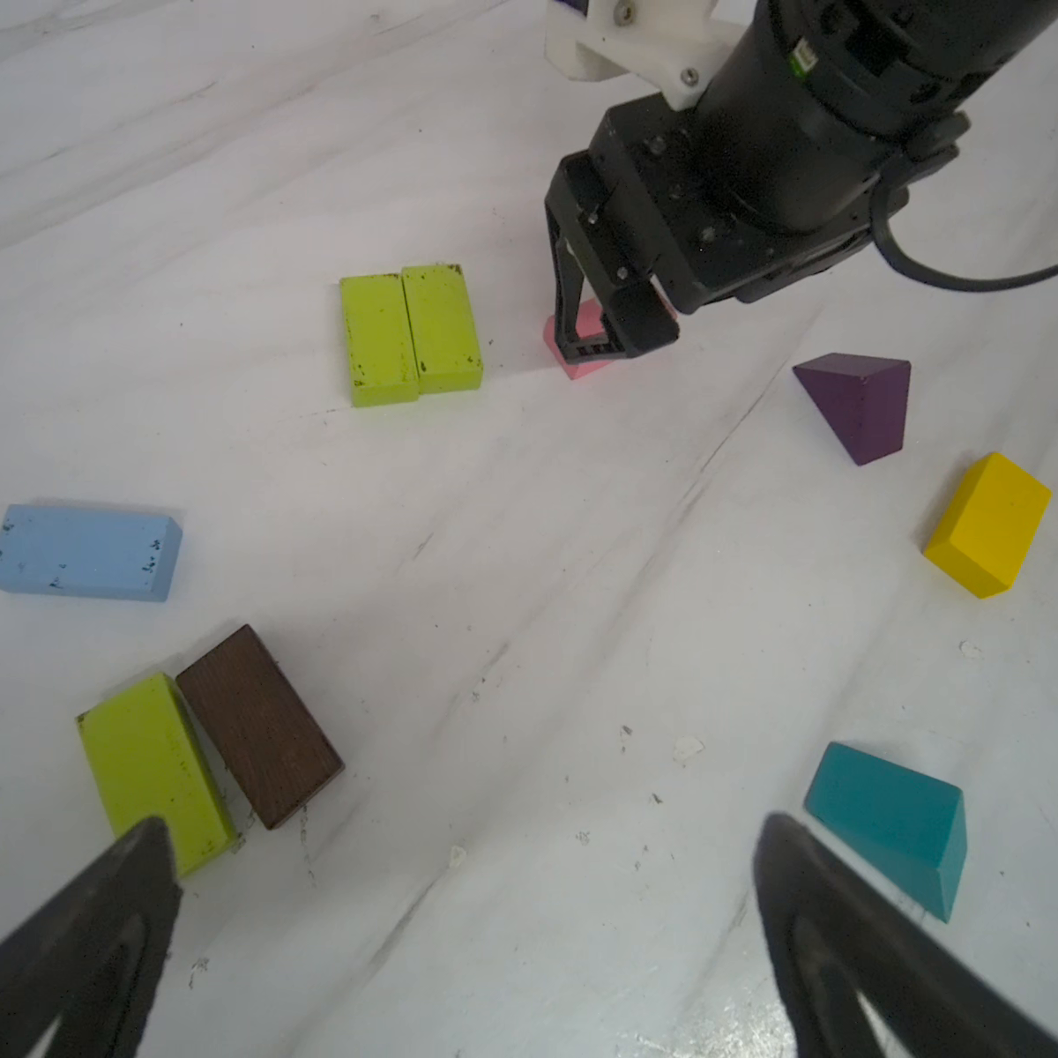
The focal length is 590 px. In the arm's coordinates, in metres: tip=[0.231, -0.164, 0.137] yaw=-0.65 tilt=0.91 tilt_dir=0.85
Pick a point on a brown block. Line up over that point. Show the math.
Brown block: at (262, 725)
Going straight down, the gripper lands at: (428, 834)
Error right in the picture ≈ -0.058 m
Error up in the picture ≈ 0.032 m
Picture right, in the arm's axes = (cos(yaw), sin(yaw)) = (cos(-0.65), sin(-0.65)) = (0.796, -0.605)
Picture up, in the arm's axes = (-sin(yaw), cos(yaw)) = (0.605, 0.796)
Move = error right × picture right + error up × picture up = -0.058 × (0.796, -0.605) + 0.032 × (0.605, 0.796) = (-0.027, 0.061) m
New position = tip + move = (0.231, -0.164) + (-0.027, 0.061) = (0.204, -0.103) m
Distance to move = √((-0.027)² + 0.061²) = 0.067 m
Lined up before the move (within 0.02 m)? 0.067 ≥ 0.02, so no
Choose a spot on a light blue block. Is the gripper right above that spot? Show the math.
Light blue block: at (81, 553)
Going straight down, the gripper lands at: (428, 834)
Error right in the picture ≈ -0.133 m
Error up in the picture ≈ 0.089 m
Picture right, in the arm's axes = (cos(yaw), sin(yaw)) = (cos(-0.65), sin(-0.65)) = (0.796, -0.605)
Picture up, in the arm's axes = (-sin(yaw), cos(yaw)) = (0.605, 0.796)
Move = error right × picture right + error up × picture up = -0.133 × (0.796, -0.605) + 0.089 × (0.605, 0.796) = (-0.052, 0.151) m
New position = tip + move = (0.231, -0.164) + (-0.052, 0.151) = (0.179, -0.013) m
Distance to move = √((-0.052)² + 0.151²) = 0.160 m
Lined up (within 0.02 m)? 0.160 ≥ 0.02, so no
